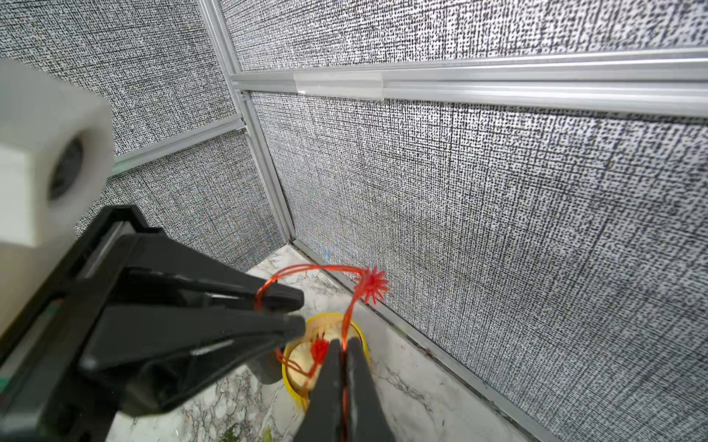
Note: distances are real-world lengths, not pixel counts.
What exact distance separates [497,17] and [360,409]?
279 millimetres

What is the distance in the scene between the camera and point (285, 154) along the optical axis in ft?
2.148

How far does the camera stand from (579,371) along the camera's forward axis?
0.306 m

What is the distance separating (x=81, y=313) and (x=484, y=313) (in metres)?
0.437

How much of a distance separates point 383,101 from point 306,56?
0.565ft

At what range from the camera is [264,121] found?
0.652 metres

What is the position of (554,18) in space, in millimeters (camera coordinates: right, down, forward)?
(156, -135, 183)

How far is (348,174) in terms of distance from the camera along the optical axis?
1.602 ft

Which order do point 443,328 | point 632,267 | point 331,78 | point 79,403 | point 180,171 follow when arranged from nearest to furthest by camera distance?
point 79,403
point 632,267
point 331,78
point 443,328
point 180,171

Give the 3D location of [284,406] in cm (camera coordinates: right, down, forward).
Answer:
(-11.6, 34.3, 47.3)

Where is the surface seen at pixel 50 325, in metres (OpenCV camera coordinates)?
(-0.098, 0.034, 0.082)

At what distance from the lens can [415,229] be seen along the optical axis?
0.411 m

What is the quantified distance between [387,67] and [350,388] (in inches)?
12.88

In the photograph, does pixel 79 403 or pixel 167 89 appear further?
pixel 167 89

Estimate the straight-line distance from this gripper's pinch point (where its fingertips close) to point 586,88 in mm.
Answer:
241

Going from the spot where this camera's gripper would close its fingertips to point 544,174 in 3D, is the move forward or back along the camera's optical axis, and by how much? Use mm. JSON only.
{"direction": "forward", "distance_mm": 144}

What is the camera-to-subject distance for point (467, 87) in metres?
0.244

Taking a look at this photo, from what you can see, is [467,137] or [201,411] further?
[201,411]

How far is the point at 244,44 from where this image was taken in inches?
21.43

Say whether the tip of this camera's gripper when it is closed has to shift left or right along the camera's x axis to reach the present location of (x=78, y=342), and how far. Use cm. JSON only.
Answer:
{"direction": "left", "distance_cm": 8.7}

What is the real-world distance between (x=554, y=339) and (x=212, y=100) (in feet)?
2.584

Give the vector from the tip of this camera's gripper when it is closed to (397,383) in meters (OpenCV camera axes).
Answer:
(0.099, 0.249, 0.376)

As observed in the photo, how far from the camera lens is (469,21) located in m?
0.226

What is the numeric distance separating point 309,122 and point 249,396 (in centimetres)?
53.1

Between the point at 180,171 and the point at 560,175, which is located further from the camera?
the point at 180,171

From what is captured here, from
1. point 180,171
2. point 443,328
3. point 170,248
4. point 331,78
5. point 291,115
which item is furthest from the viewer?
point 180,171

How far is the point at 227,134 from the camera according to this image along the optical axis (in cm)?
66.9
